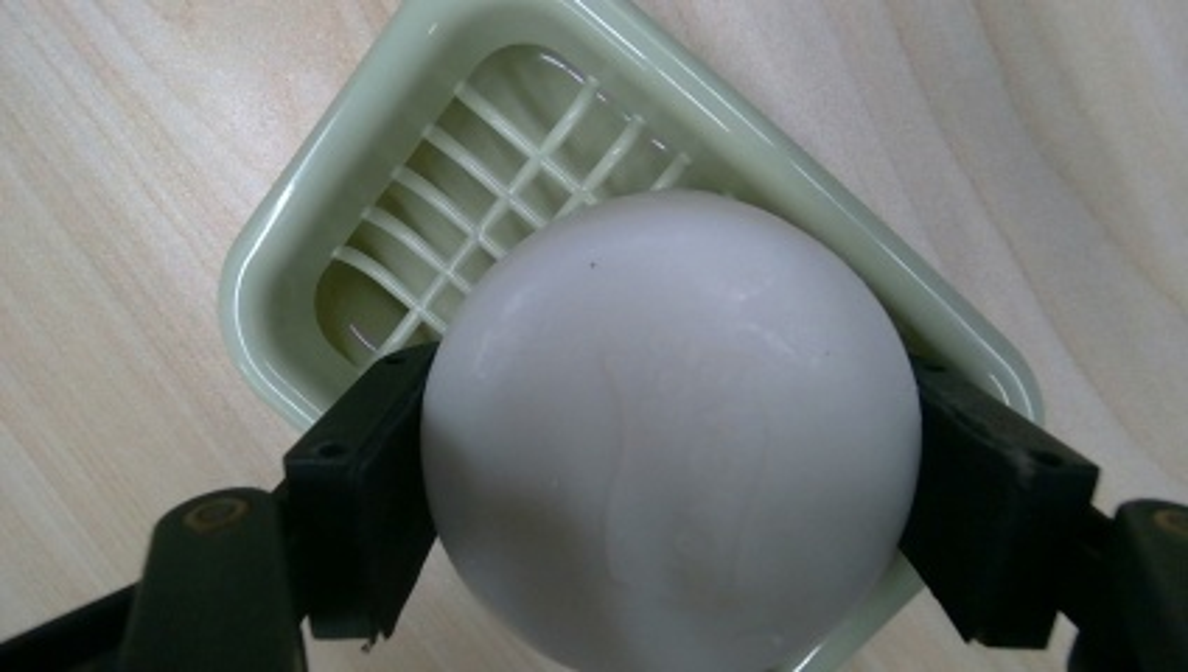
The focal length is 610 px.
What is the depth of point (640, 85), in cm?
9.5
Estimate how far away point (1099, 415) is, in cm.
12.5
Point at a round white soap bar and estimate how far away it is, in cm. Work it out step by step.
Pixel: (671, 429)
Edge pixels: (424, 432), (917, 432)
Apparent span = 917 - 424 = 493 px
Actual span: about 6.0 cm
Distance = focal length * actual span / apparent span = 610 * 6.0 / 493 = 7.4 cm
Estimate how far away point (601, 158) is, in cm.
11.7
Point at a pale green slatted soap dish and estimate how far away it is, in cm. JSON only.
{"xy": [525, 107], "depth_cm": 11.5}
